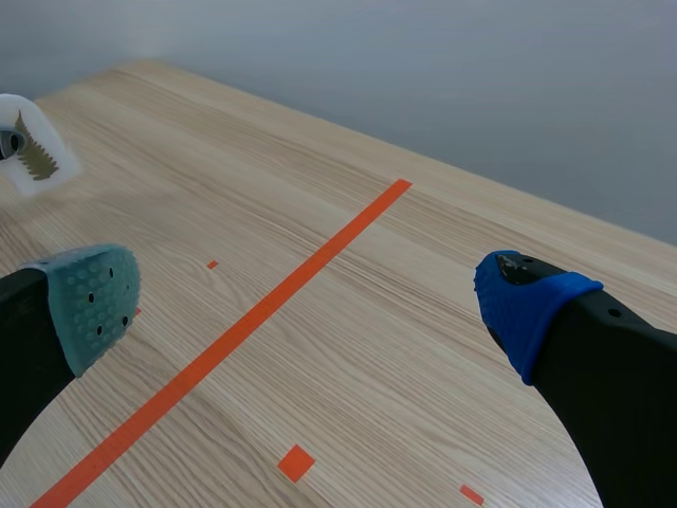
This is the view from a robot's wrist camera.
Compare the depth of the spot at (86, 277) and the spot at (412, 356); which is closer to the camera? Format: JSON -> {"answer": "spot at (86, 277)"}
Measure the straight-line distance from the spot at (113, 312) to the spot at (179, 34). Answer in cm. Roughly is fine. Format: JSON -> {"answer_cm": 84}
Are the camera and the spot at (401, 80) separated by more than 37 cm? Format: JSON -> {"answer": true}
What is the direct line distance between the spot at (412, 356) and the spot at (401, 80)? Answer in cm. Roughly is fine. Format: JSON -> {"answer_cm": 70}
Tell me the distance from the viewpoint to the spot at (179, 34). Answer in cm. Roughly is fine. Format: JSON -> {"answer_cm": 78}
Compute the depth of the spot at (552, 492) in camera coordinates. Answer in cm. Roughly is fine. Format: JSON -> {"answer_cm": 27}
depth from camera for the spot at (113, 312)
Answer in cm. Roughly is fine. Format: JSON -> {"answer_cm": 10}
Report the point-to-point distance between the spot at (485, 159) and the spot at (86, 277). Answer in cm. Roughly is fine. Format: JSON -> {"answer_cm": 106}
